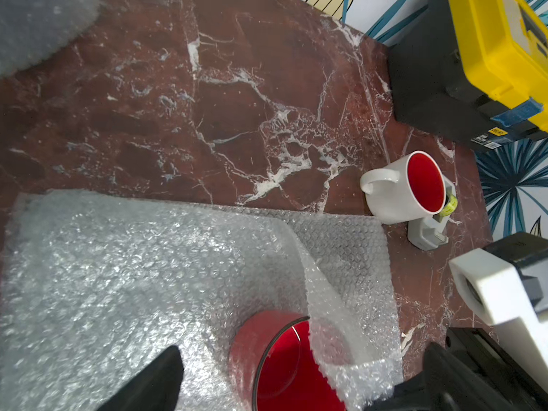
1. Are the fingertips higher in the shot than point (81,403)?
yes
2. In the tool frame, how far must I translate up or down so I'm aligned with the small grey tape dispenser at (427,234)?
down: 11.5 centimeters
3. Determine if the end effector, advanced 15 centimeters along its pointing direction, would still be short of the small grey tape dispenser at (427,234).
yes
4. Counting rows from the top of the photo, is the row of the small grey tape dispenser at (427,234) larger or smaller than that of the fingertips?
smaller
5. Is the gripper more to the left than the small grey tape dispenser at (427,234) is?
yes
